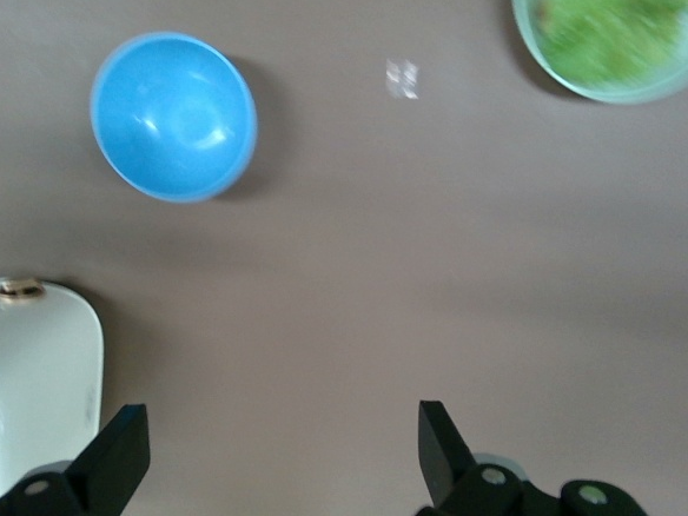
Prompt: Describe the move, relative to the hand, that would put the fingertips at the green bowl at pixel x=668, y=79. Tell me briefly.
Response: Head 31.8 cm right, 18.0 cm up and 24.8 cm forward.

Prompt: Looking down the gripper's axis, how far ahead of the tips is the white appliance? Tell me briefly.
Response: That'd be 20.1 cm.

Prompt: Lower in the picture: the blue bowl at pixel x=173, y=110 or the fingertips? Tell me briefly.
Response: In the picture, the fingertips appear lower than the blue bowl at pixel x=173, y=110.

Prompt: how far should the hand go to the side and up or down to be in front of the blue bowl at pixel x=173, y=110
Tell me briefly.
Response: Move the gripper 12.1 cm left and 15.8 cm up.

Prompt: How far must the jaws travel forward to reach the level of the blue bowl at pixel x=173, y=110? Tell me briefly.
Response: It's 27.4 cm.

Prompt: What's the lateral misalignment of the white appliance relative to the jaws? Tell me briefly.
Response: It comes to 23.1 cm left.

